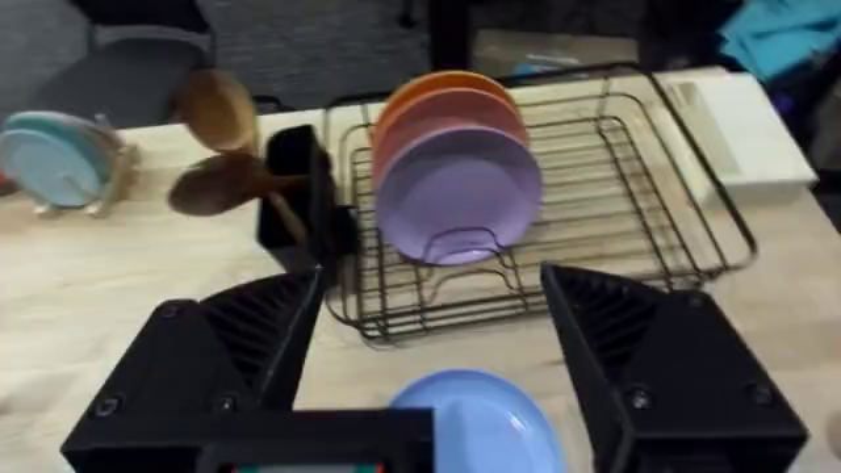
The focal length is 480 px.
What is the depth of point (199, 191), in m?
0.36
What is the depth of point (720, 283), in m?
0.53
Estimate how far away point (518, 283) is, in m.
0.54
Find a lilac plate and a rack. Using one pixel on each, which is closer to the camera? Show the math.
Lilac plate: at (460, 188), depth ≈ 50.9 cm
Rack: at (623, 224), depth ≈ 57.5 cm
Depths: 50.9 < 57.5
Closer to the camera: lilac plate
